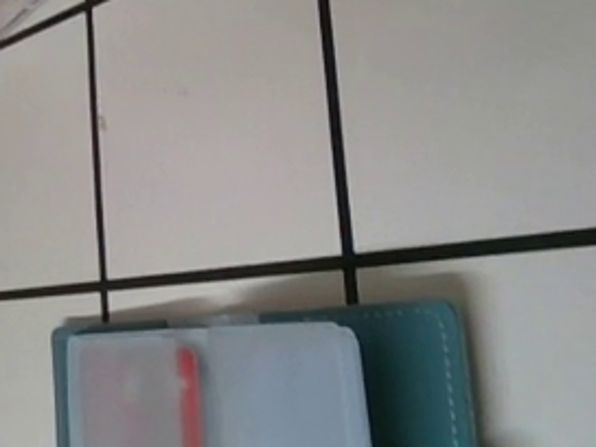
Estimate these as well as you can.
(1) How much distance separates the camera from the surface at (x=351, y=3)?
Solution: Close to 9.1 inches.
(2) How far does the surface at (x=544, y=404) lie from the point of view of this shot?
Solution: Depth: 7.8 inches.
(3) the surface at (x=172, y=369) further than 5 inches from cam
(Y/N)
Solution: Y.
